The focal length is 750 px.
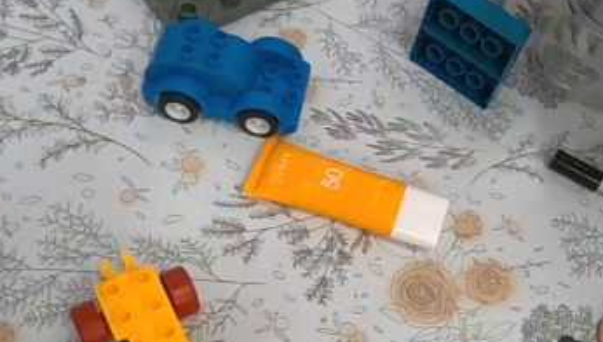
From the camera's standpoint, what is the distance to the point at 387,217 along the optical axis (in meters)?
0.430

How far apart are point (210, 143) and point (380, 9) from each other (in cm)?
16.6

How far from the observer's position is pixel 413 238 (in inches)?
16.85

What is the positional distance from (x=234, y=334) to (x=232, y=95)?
14.2 centimetres

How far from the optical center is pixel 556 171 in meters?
0.482

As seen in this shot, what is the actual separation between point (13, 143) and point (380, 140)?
0.721 feet

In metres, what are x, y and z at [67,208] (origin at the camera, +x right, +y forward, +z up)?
(-0.132, 0.433, -0.022)

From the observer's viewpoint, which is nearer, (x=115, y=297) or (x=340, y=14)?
(x=115, y=297)

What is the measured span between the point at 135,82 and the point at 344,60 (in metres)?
0.137

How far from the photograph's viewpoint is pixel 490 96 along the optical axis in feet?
1.615

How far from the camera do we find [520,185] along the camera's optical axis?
0.474 m

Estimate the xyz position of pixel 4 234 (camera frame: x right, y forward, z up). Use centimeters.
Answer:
(-16.2, 42.0, -3.6)

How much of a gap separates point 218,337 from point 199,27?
184mm

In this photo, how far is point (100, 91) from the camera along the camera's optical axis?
0.478 meters

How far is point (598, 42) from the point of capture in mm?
462

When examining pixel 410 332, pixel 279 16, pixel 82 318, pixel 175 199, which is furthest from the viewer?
pixel 279 16

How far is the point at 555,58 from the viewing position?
1.606 feet

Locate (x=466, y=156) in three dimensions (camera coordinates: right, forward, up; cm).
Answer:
(10.6, 48.2, 0.9)

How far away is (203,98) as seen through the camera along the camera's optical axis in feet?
1.485

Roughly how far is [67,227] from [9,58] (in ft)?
0.412

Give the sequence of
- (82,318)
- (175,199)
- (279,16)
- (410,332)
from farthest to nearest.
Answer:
(279,16)
(175,199)
(410,332)
(82,318)

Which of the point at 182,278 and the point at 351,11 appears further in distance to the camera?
the point at 351,11

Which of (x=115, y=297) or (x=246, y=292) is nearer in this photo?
(x=115, y=297)
